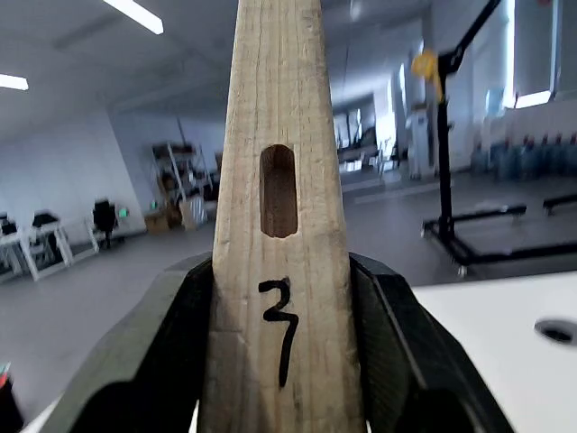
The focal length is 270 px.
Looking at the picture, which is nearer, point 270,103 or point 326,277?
point 326,277

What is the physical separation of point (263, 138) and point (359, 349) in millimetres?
73

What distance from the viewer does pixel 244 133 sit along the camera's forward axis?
0.095m

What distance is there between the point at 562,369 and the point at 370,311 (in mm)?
359

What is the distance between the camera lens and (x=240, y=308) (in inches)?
2.89

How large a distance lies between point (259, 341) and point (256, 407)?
1.4 centimetres

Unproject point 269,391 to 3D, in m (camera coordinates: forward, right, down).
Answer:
(0.066, -0.005, 0.037)

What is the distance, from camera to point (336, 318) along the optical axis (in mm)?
72

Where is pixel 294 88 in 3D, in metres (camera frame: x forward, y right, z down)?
(0.102, 0.002, -0.055)

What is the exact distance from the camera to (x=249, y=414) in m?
0.065

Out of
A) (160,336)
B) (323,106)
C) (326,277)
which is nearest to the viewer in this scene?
(160,336)

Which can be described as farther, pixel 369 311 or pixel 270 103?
pixel 270 103

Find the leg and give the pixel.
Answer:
(279, 226)

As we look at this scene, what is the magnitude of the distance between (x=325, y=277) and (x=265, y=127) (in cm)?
5.7

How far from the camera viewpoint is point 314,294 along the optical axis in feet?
0.241

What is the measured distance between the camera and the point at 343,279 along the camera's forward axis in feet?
0.246

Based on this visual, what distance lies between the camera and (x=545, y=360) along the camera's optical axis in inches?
11.55

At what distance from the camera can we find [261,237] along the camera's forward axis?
0.263 feet
